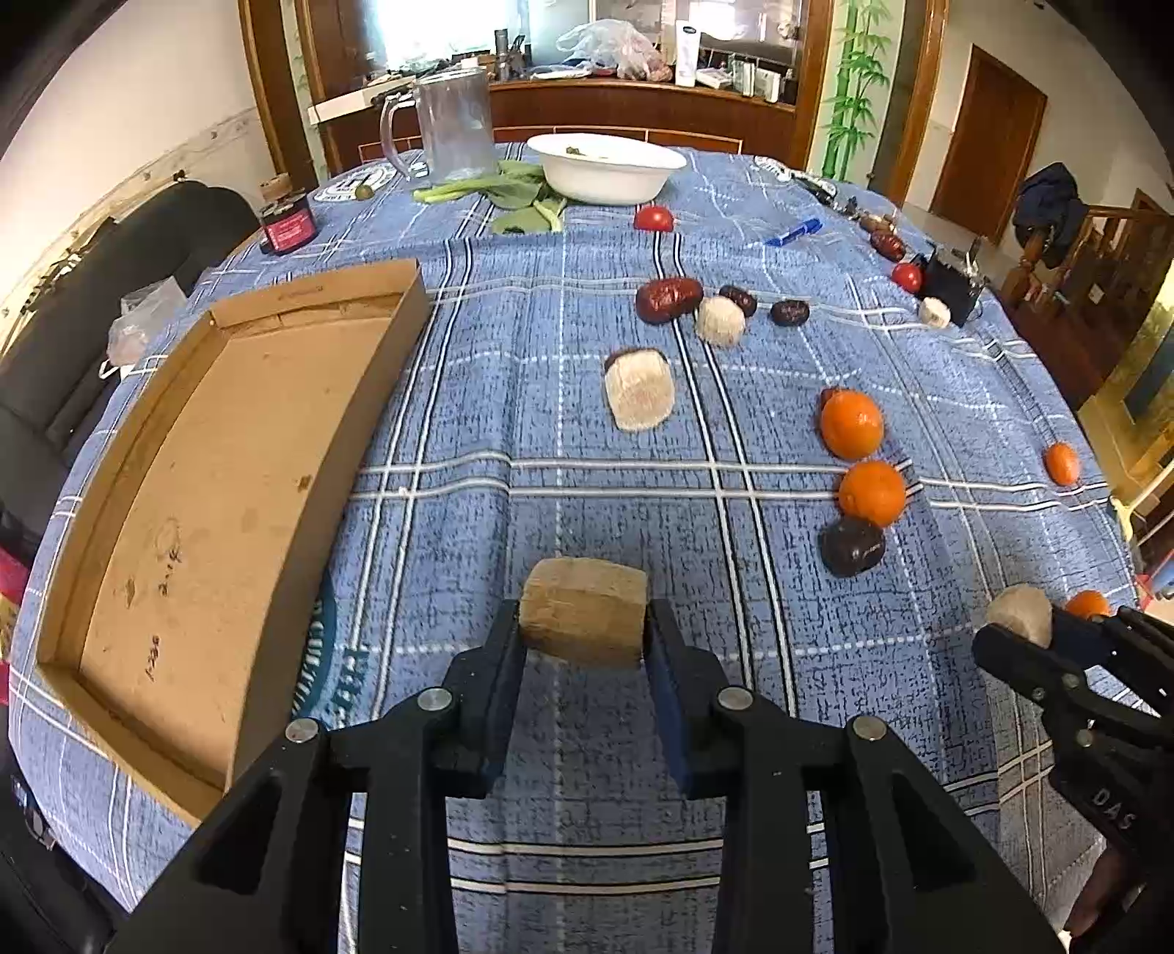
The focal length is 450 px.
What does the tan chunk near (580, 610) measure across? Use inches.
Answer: 1.2 inches.
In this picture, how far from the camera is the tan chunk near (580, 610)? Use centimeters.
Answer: 10.3 centimeters.
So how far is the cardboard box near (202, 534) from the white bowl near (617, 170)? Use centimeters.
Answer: 40.2 centimeters.
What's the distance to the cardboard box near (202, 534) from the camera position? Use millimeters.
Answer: 175 millimeters.
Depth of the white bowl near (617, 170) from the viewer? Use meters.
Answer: 0.313 meters.
